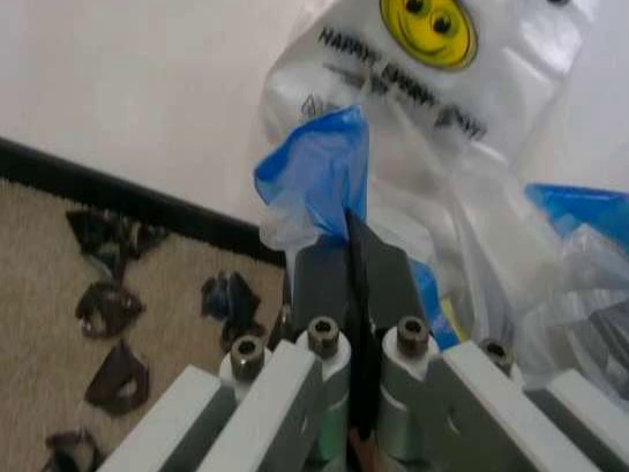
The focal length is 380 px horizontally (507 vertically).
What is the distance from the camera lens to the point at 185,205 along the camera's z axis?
1.807 ft

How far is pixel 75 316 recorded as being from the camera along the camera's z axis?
448 millimetres

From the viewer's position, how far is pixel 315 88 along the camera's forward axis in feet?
1.45

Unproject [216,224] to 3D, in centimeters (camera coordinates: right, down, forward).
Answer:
(-15.0, -1.4, 57.4)

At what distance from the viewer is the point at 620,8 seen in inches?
18.15

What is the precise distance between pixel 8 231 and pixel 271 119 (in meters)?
0.35

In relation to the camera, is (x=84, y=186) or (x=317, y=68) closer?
(x=317, y=68)

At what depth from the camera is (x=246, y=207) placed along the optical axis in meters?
0.56

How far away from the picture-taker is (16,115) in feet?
1.50

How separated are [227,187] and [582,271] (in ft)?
1.39

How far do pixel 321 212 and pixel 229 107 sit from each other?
0.38m

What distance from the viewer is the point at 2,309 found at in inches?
16.49

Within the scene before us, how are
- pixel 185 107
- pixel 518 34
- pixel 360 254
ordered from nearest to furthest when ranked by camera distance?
pixel 360 254 < pixel 518 34 < pixel 185 107

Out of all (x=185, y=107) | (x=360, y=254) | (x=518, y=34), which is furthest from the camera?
(x=185, y=107)

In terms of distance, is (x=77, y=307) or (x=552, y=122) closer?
(x=77, y=307)

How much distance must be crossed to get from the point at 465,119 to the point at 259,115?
0.25 metres

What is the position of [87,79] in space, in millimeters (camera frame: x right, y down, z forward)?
(-269, -140, 441)

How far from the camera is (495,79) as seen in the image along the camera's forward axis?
430mm

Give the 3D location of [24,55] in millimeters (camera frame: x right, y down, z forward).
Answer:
(-328, -153, 420)

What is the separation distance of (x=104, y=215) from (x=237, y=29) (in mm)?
281

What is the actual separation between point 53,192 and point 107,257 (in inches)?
4.22

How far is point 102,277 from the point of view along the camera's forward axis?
1.600ft
